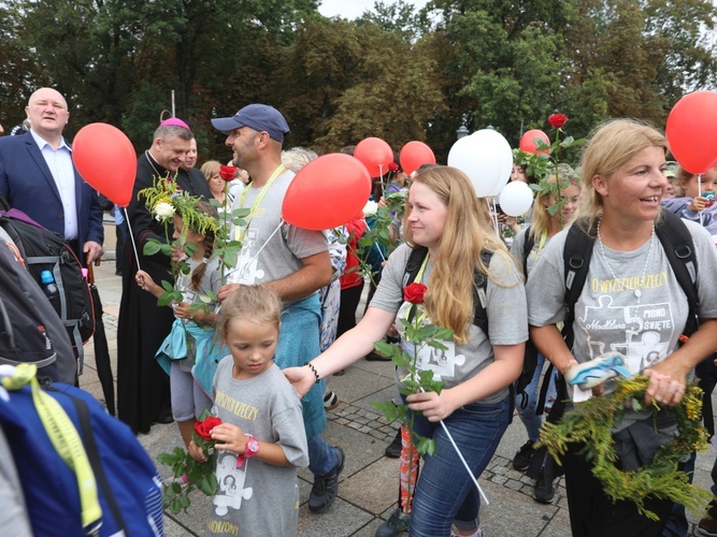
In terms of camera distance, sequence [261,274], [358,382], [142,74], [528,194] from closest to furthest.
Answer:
[261,274] < [528,194] < [358,382] < [142,74]

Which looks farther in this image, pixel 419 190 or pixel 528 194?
pixel 528 194

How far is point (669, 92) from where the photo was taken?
30660 mm

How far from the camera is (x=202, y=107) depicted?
2511 centimetres

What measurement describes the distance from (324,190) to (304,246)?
314 millimetres

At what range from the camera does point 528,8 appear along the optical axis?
2512 centimetres

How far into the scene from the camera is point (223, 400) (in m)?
2.23

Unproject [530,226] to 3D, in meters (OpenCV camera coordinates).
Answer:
(1.12, -0.28, 3.50)

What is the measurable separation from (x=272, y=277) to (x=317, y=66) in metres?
23.1

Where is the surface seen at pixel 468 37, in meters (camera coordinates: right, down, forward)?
(4.94, -10.43, 24.19)

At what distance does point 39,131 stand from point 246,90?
23.8 metres

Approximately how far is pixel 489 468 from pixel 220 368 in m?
2.09

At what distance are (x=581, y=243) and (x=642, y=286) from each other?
0.26 m

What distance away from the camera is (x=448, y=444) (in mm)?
2087

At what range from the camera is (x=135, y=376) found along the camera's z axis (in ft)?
13.5

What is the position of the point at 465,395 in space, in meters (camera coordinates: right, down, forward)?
(0.39, 0.47, 1.97)

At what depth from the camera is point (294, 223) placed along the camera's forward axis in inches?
107

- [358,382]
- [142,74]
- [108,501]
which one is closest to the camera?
[108,501]

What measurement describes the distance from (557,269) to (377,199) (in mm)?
4766

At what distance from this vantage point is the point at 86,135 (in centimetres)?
328

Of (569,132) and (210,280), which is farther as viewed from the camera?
(569,132)

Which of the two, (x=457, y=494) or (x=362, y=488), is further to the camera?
(x=362, y=488)

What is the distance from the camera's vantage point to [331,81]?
25034 mm
